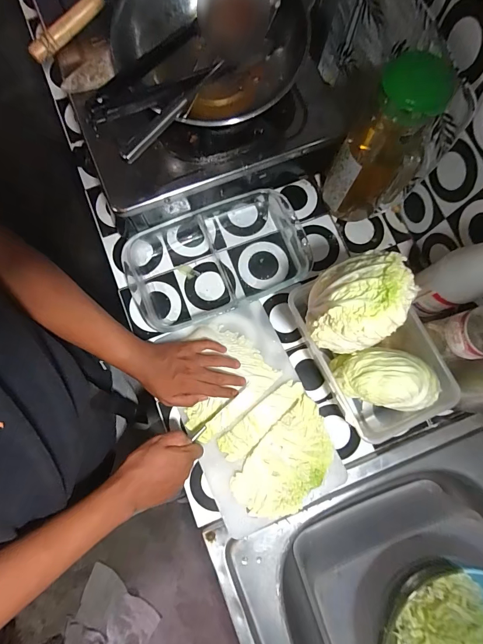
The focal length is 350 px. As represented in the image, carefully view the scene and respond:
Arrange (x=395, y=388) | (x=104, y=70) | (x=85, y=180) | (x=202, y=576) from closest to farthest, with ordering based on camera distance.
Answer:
(x=395, y=388)
(x=104, y=70)
(x=85, y=180)
(x=202, y=576)

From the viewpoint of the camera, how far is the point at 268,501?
1.657 ft

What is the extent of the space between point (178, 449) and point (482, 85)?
57.5cm

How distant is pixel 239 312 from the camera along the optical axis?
0.579 meters

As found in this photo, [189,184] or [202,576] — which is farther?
[202,576]

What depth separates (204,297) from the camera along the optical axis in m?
0.584

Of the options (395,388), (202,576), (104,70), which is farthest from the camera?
(202,576)

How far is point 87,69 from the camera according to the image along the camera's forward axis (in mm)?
492

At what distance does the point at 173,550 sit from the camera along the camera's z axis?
1206mm

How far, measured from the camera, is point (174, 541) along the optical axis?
1213mm

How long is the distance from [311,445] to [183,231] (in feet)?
1.335

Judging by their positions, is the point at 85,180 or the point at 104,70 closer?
the point at 104,70

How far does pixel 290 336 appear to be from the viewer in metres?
0.578

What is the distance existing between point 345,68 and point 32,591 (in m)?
0.833

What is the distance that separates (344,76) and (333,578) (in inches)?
31.21

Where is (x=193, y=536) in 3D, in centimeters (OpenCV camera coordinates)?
(-16.8, 75.8, 121.8)

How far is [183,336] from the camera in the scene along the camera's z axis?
0.572 metres

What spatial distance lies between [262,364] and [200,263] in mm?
201

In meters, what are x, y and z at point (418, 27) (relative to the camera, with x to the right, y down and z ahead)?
(0.218, -0.363, 0.426)

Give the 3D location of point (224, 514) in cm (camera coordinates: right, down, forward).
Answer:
(-2.6, 28.7, 51.6)

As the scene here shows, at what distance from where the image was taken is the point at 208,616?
1.148 metres

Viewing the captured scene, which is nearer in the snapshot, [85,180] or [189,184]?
[189,184]

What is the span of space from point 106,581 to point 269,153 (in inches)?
54.41
